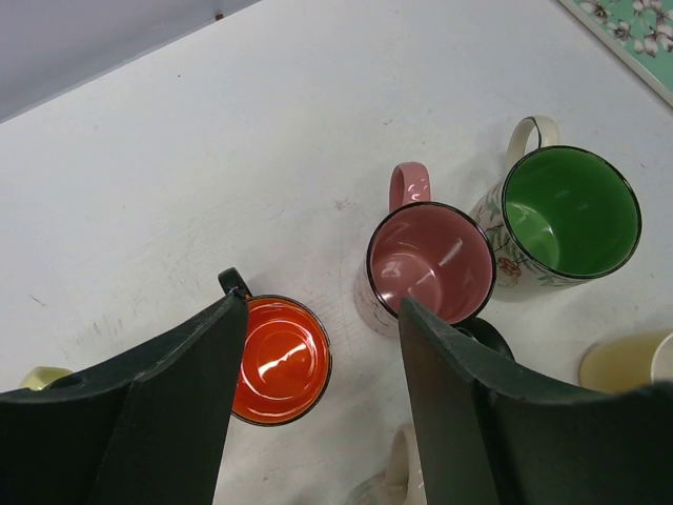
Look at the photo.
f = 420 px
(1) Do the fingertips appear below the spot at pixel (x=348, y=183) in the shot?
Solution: Yes.
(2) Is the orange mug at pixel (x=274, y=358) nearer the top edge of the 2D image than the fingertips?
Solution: No.
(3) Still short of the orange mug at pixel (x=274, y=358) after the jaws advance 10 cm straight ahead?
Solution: No
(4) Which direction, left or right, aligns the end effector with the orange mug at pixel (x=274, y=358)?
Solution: Easy: left.
